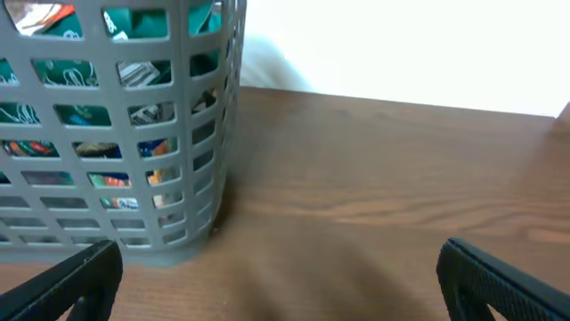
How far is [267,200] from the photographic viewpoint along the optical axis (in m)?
0.343

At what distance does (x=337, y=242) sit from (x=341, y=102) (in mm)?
352

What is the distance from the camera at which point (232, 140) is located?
443 mm

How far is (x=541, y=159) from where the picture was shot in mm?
462

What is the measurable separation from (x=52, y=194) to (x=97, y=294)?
0.435ft

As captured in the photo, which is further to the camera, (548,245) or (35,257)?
(548,245)

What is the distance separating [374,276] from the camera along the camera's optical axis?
0.888 feet

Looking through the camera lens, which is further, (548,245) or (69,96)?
(548,245)

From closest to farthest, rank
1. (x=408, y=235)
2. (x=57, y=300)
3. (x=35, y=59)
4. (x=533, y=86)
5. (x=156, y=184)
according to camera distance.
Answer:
(x=57, y=300) < (x=35, y=59) < (x=156, y=184) < (x=408, y=235) < (x=533, y=86)

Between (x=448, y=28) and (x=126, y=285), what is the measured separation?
2.022 feet

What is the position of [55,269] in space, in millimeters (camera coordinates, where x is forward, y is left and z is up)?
(73, 58, -28)

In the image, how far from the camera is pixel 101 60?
0.126m

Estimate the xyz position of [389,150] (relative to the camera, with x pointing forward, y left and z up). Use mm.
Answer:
(450, -167, 14)

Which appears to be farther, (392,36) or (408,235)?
(392,36)

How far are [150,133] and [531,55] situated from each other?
676mm

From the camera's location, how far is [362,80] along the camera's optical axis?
588 mm

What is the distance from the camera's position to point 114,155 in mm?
173

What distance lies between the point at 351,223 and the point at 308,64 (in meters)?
0.365

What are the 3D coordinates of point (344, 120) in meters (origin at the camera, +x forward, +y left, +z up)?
(0.519, -0.111, 0.069)

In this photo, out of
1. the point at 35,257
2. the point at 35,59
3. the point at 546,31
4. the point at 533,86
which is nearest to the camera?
the point at 35,59

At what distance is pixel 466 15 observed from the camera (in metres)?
0.502

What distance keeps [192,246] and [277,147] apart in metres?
0.209

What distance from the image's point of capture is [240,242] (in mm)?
292
